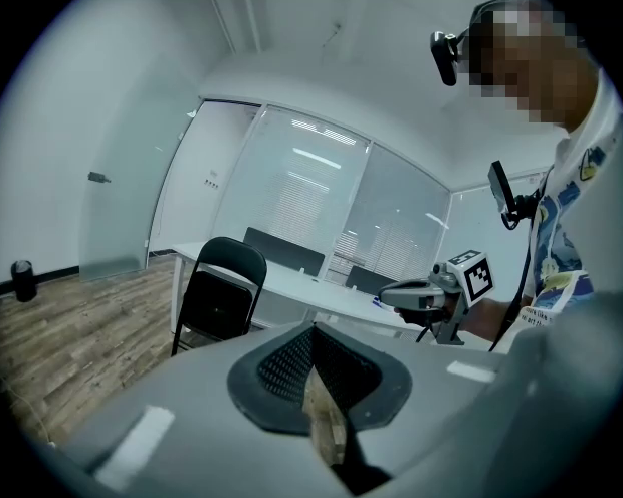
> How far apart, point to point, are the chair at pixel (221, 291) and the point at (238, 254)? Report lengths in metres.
0.24
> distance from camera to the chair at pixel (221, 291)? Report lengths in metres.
0.80
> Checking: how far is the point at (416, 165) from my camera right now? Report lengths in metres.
1.48
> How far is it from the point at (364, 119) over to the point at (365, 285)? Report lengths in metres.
1.91
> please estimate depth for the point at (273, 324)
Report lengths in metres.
1.54
